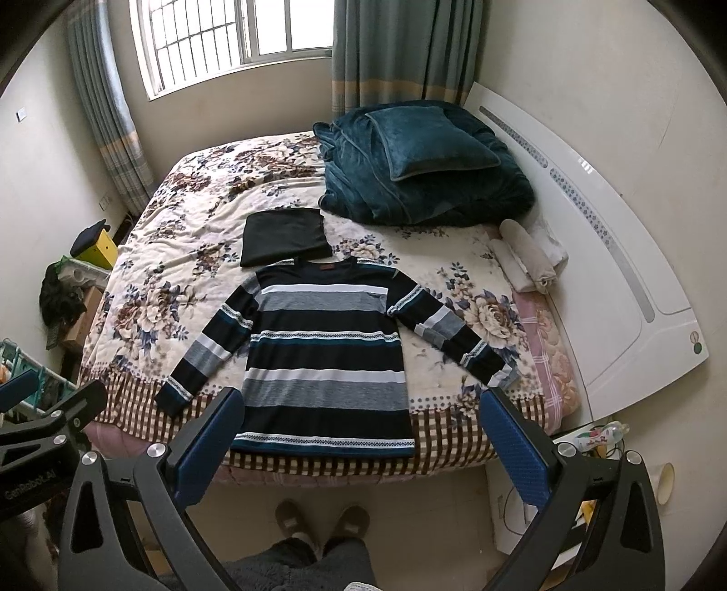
The estimated depth of the surface at (231, 153) from the camera is 128.1 cm.
In camera coordinates, the surface at (421, 323) has a depth of 75.9 cm.
Looking at the surface at (472, 359) and the surface at (232, 217), the camera sits closer to the surface at (472, 359).
The estimated depth of the surface at (217, 183) from the camera is 111.8 cm.
By my estimate, the surface at (398, 313) is 77.6 cm from the camera.
The range from the camera to the surface at (538, 167) is 86.8 cm.
